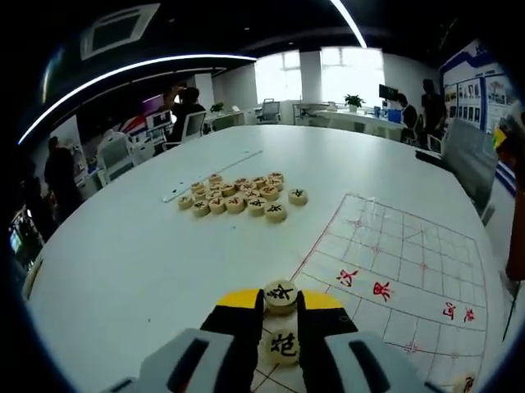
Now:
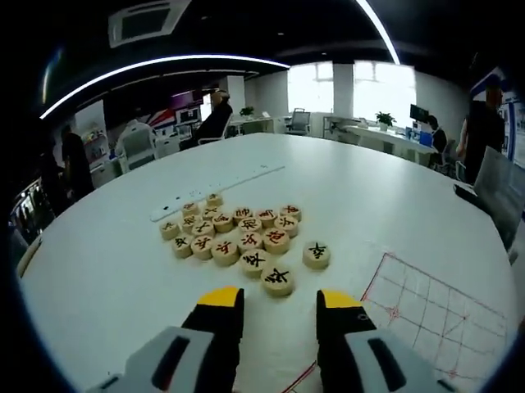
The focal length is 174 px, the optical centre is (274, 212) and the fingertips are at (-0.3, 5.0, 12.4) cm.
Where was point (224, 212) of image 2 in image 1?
[226, 183]
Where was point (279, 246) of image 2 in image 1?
[272, 195]
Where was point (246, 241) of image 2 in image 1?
[249, 195]
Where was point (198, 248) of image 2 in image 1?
[215, 205]
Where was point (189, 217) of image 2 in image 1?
[200, 190]
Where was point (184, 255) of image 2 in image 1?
[204, 214]
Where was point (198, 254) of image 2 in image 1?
[214, 210]
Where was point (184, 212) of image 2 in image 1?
[193, 189]
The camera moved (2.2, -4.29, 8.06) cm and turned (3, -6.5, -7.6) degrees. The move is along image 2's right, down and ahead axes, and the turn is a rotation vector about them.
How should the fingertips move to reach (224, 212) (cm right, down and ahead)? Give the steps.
Match in image 1: (226, 183)
Lens distortion: small
Without the rotation = (226, 183) rotated by (-3, 6.5, 7.6) degrees = (250, 188)
Disparity in x = 250 − 224 = 26 px
Pixels from centre = 250 − 274 = -24 px
Depth = (focal length × move right − pixels from centre × move ahead) ÷ disparity = (174 × 2.2 − (-24) × 8.06) ÷ 26 = (382.8 − (-193.44)) ÷ 26 = 576.24 ÷ 26 = 22.2 cm
Right of the camera ≈ -6.6 cm
Down from the camera ≈ 0.0 cm
Offset = (right, down, depth) − fingertips = (-6.6, 0.0, 22.2) − (-0.3, 5.0, 12.4) = (-6.3, -5.0, 9.8) cm
Is that point where the fingertips would close? no
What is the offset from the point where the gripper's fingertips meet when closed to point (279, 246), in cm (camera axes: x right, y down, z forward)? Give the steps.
Match in image 1: (272, 195)
Lens distortion: small
Without the rotation = (272, 195) rotated by (-3, 6.5, 7.6) degrees = (293, 205)
Disparity in y = 205 − 246 = -41 px
Pixels from centre = 205 − 212 = -7 px
Depth = (focal length × move down − pixels from centre × move ahead) ÷ disparity = (174 × (-4.29) − (-7) × 8.06) ÷ (-41) = (-746.46 − (-56.42)) ÷ (-41) = -690.04 ÷ (-41) = 16.8 cm
Right of the camera = (x − centre x) × depth ÷ focal length = (279 − 274) × 16.8 ÷ 174 = 0.5 cm
Down from the camera = (y − centre y) × depth ÷ focal length = (246 − 212) × 16.8 ÷ 174 = 3.3 cm
Offset = (right, down, depth) − fingertips = (0.5, 3.3, 16.8) − (-0.3, 5.0, 12.4) = (0.8, -1.7, 4.4) cm
Is that point where the fingertips would close? no
